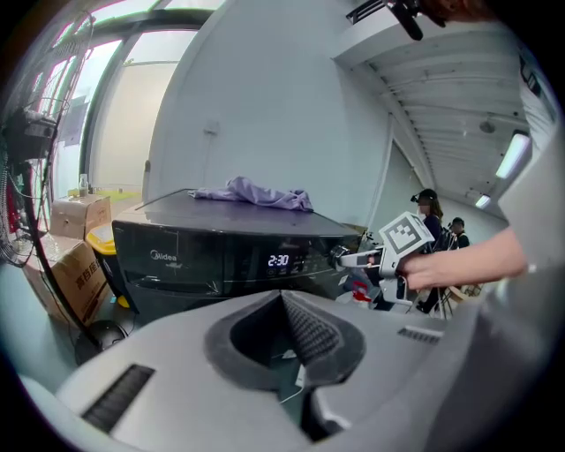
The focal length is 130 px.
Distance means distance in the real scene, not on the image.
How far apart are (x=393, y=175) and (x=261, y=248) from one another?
2770mm

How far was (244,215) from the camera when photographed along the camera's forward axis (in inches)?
11.67

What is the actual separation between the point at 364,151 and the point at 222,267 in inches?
67.03

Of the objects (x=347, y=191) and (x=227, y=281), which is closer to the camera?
(x=227, y=281)

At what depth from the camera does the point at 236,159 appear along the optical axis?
79.1 centimetres

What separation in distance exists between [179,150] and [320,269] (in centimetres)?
97.0

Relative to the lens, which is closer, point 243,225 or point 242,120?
point 243,225

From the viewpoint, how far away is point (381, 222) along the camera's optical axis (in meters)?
2.125

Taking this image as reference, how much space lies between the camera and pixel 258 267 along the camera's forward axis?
231 millimetres

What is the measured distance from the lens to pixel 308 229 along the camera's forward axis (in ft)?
0.966

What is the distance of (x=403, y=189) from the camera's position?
7.390 ft

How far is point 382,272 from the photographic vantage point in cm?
20.2

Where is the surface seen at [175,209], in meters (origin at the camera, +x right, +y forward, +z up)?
(-0.225, 0.236, 0.034)

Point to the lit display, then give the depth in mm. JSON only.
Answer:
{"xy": [278, 261], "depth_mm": 245}

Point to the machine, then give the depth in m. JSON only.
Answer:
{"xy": [193, 255], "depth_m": 0.185}

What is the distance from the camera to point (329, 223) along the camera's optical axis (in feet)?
1.354

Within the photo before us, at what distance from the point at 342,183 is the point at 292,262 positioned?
48.80 inches

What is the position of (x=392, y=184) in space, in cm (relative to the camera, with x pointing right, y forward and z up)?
(199.1, 195.1, 74.4)

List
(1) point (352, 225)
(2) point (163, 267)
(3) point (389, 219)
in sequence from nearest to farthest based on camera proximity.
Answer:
(2) point (163, 267), (1) point (352, 225), (3) point (389, 219)

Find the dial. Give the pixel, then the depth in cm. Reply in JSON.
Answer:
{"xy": [338, 255], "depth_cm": 30.6}
